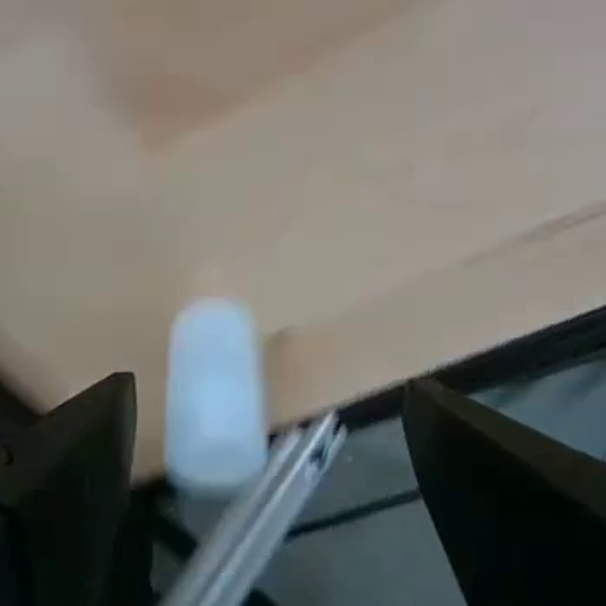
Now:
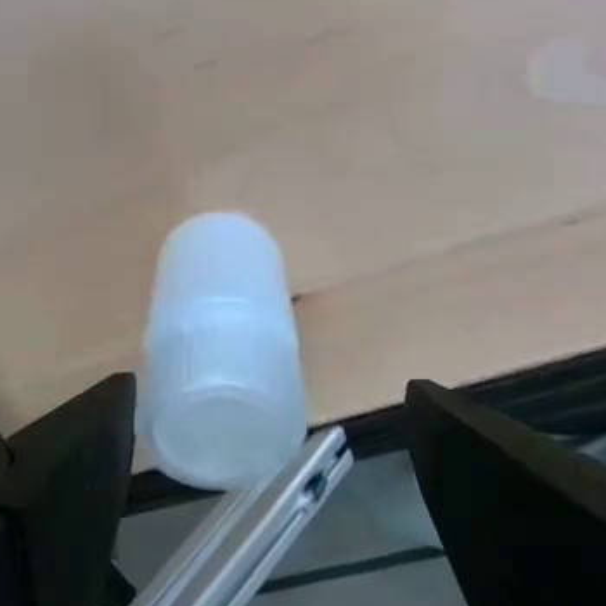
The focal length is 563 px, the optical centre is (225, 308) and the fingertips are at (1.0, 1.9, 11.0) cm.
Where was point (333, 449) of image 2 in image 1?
[330, 428]
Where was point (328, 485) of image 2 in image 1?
[328, 456]
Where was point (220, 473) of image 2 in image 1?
[221, 482]
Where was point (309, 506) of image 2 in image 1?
[315, 472]
